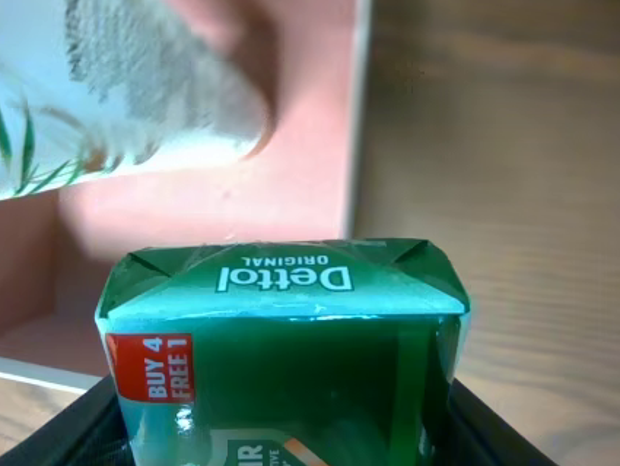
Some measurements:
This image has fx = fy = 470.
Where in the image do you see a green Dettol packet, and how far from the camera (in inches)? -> (x=285, y=349), 2.6 inches
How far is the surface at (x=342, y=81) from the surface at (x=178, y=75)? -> 5.4 inches
